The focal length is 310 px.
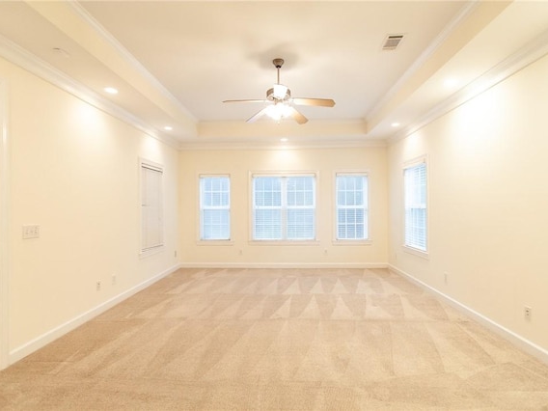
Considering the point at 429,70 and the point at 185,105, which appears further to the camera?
the point at 185,105

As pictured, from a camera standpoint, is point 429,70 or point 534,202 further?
point 429,70

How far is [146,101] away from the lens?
13.5 ft

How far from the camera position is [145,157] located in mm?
5250

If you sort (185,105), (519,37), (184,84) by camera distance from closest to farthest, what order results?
(519,37) → (184,84) → (185,105)

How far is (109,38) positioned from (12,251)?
2.18 metres

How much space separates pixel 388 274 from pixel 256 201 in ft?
10.3

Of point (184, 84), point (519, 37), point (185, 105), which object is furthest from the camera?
point (185, 105)

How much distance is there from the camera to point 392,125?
216 inches

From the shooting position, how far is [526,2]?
212 cm

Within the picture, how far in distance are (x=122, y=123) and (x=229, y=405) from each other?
397 cm

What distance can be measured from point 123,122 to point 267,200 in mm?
3354

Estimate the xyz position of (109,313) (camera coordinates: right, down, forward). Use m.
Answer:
(-2.09, 1.37, 3.96)

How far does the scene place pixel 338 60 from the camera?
145 inches

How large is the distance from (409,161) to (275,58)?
319 cm

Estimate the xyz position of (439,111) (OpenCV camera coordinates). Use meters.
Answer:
(2.31, -1.31, 4.36)

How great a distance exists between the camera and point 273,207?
6.95 metres

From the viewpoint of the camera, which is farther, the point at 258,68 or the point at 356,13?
the point at 258,68

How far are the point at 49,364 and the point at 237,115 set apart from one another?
463cm

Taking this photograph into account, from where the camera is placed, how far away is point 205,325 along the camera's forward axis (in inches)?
140

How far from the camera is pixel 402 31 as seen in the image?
3063mm

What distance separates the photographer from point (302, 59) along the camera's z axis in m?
3.63

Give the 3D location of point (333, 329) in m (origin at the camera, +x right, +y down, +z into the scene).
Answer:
(0.65, 1.35, 3.40)
